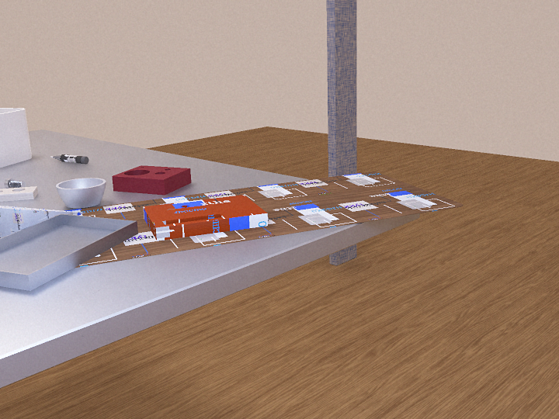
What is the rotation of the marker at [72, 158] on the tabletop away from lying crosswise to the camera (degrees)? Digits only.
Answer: 29
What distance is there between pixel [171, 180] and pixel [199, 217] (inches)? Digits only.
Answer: 9
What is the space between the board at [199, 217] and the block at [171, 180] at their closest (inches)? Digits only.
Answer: 5
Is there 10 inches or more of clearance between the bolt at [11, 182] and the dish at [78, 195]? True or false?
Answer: False
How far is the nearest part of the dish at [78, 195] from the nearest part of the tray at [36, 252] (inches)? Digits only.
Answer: 3
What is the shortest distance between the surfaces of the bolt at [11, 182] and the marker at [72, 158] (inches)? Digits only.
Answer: 8
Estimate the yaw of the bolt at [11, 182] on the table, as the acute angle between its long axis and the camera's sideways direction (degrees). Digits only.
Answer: 21
